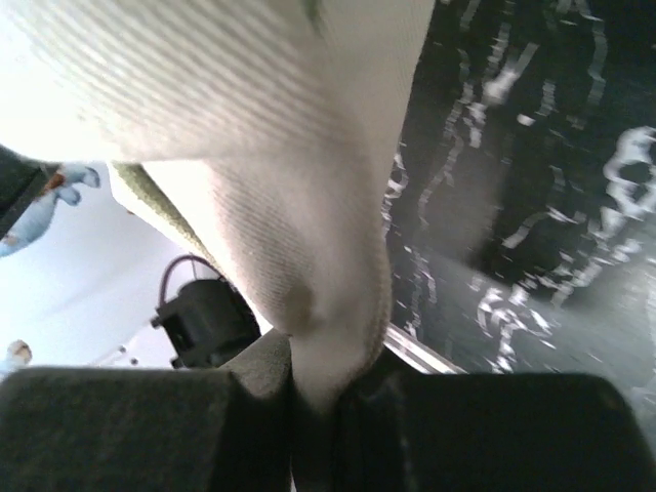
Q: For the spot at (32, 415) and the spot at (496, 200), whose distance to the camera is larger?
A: The spot at (496, 200) is further away.
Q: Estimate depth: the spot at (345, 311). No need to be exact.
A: Roughly 87 millimeters.
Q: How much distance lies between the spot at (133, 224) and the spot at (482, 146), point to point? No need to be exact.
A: ~567 millimeters
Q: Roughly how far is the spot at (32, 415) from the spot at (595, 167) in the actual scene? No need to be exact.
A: Just about 248 millimeters.
